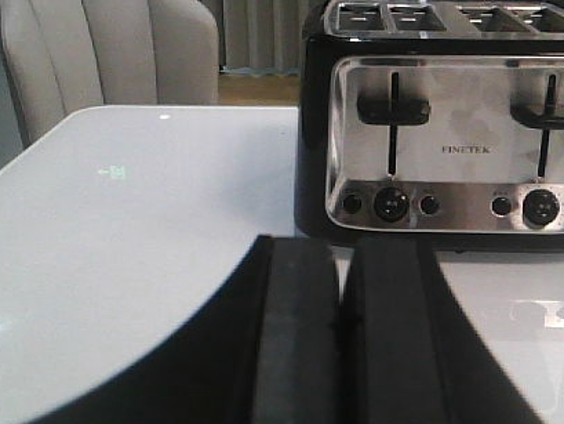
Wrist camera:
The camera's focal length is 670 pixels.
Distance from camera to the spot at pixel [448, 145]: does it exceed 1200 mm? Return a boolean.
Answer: false
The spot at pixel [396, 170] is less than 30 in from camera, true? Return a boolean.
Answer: true
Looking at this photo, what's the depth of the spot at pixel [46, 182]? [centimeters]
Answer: 69.9 cm
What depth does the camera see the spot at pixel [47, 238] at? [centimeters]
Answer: 59.0 cm
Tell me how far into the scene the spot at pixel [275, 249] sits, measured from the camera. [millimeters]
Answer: 116 mm
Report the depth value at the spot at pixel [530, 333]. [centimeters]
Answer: 44.7 cm
